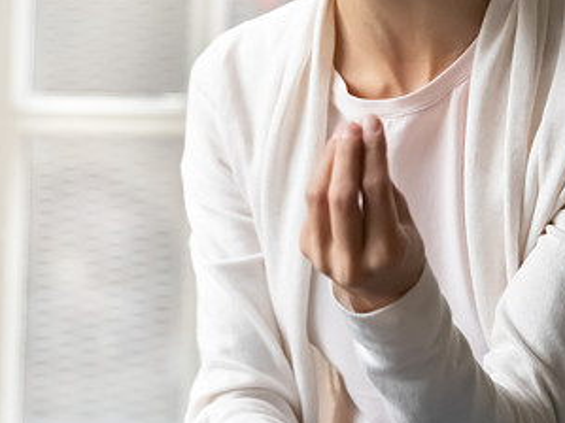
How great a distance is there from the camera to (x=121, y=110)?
260 cm

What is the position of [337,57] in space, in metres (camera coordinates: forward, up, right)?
(1.65, 0.15, 0.05)

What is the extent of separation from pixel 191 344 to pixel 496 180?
1.21m

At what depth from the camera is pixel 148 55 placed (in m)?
2.63

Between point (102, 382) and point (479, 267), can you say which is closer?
point (479, 267)

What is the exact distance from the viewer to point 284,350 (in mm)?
1600

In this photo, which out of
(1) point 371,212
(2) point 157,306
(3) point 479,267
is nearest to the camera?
(1) point 371,212

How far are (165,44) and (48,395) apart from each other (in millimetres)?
603

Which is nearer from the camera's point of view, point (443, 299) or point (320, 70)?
point (443, 299)

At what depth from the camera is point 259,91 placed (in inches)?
63.9

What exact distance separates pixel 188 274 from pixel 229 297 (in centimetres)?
104

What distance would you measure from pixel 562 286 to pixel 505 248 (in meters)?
0.10

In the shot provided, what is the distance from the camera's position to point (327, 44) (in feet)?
5.28

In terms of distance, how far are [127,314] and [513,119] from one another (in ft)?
4.18

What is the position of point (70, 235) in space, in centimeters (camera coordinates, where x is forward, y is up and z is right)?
(264, -4, -34)

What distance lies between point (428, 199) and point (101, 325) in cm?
120

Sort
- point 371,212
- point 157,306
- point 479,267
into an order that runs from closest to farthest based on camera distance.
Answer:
point 371,212, point 479,267, point 157,306

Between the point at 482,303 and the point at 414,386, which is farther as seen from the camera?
the point at 482,303

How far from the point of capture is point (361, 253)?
4.01 feet

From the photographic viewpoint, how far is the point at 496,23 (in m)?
1.53

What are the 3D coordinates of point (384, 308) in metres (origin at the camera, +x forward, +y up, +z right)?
(1.24, -0.07, 0.08)

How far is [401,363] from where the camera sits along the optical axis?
1.27 metres

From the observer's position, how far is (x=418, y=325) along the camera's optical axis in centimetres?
125
